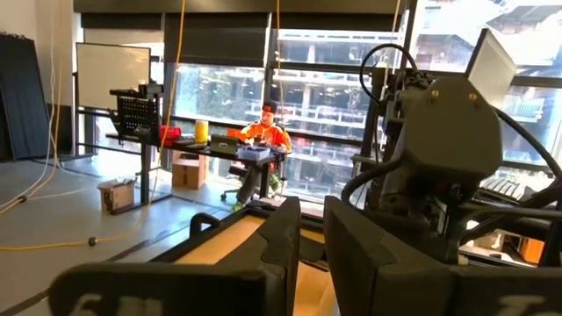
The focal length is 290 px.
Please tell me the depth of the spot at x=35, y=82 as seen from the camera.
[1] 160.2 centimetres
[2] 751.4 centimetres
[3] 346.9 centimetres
3
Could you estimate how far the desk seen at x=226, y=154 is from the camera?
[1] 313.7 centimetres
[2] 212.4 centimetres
2
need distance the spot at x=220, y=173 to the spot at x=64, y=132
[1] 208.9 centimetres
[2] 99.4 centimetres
1
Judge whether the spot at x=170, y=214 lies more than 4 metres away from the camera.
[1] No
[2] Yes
1
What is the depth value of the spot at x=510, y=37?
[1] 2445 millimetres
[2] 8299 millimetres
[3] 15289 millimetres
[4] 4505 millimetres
1
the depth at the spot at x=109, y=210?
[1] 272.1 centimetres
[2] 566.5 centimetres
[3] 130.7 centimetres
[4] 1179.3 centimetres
1
